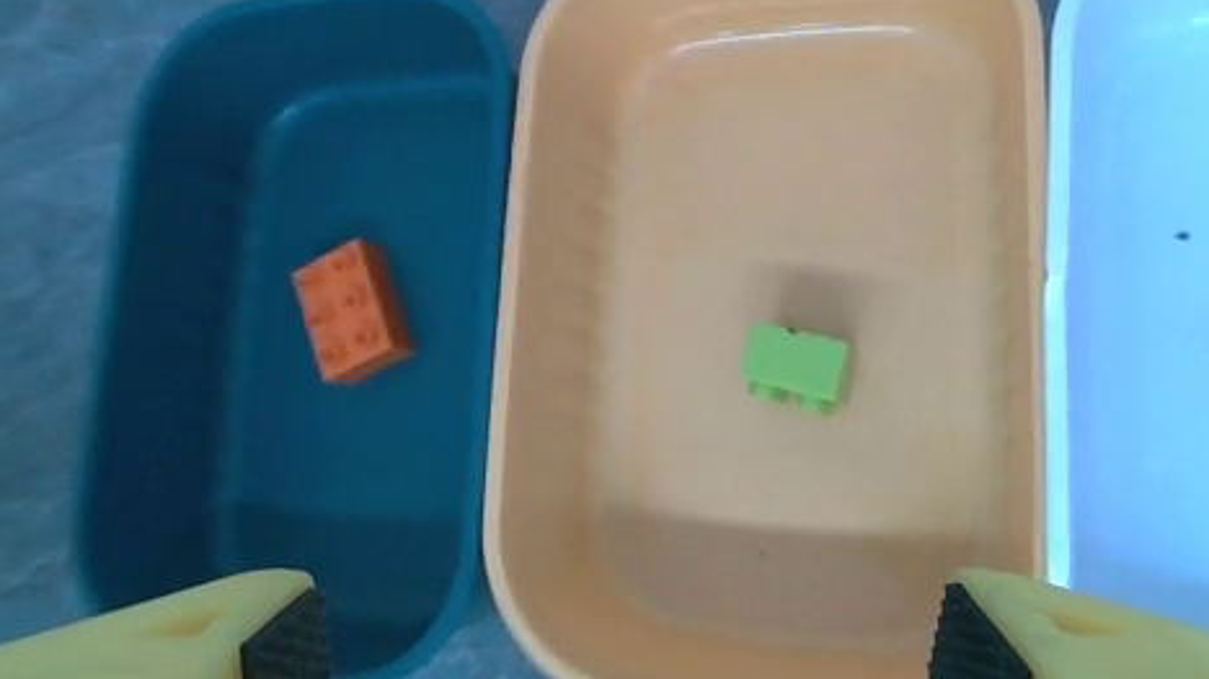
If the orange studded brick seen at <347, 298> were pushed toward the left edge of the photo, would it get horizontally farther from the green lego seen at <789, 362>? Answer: yes
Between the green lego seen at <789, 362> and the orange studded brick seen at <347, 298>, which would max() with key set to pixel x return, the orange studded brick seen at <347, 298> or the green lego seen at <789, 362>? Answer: the green lego
